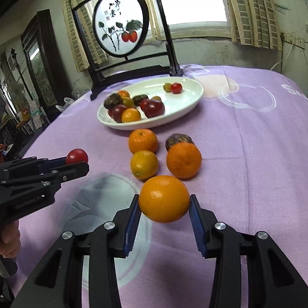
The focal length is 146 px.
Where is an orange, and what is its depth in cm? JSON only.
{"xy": [164, 199], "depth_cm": 9.9}
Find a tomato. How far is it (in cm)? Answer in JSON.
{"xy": [77, 156], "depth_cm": 15.3}
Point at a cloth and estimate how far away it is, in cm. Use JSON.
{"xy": [259, 166], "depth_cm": 16.9}
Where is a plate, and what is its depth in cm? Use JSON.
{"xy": [188, 95], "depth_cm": 32.7}
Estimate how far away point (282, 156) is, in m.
0.17
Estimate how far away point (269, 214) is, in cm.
12.5
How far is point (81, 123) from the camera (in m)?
0.37
